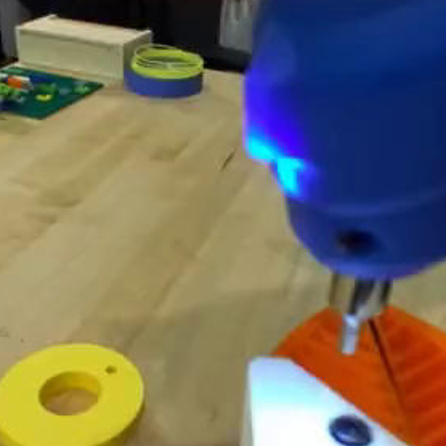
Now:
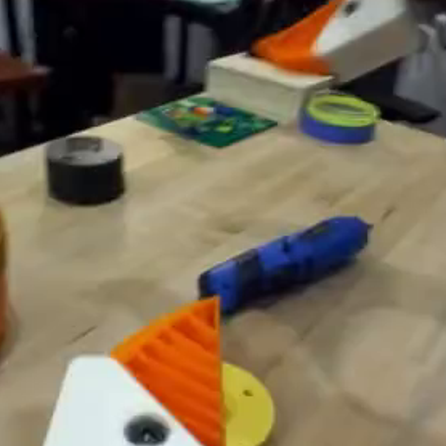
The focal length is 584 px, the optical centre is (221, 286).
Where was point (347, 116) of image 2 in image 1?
[173, 68]
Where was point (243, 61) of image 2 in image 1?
[53, 23]
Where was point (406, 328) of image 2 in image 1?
[263, 272]
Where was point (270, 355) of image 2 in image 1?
[129, 327]
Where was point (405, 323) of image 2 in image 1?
[261, 267]
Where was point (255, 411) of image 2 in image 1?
[124, 387]
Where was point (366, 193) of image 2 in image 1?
[202, 144]
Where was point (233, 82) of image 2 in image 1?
[46, 46]
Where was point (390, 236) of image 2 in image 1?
[232, 185]
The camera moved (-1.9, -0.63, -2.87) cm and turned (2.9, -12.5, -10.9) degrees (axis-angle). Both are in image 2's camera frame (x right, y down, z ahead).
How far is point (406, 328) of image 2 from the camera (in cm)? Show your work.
Match in image 1: (263, 272)
Lens distortion: small
Corrected for the turn = (263, 272) rotated by (-2.9, 12.5, 10.9) degrees = (394, 323)
Shift in x = 394 - 406 = -12 px
Pixels from centre = 394 - 221 = 173 px
Depth = (focal length * move right - pixels from centre * move ahead) / shift = (584 * (-1.9) - 173 * (-2.87)) / (-12) = (-1109.6 - (-496.51)) / (-12) = -613.09 / (-12) = 51.1 cm
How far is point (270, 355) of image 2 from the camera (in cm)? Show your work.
Match in image 1: (129, 327)
Lens distortion: small
Corrected for the turn = (129, 327) rotated by (-2.9, 12.5, 10.9) degrees = (248, 350)
Shift in x = 248 - 270 = -22 px
Pixels from centre = 248 - 221 = 27 px
Depth = (focal length * move right - pixels from centre * move ahead) / shift = (584 * (-1.9) - 27 * (-2.87)) / (-22) = (-1109.6 - (-77.49)) / (-22) = -1032.11 / (-22) = 46.9 cm
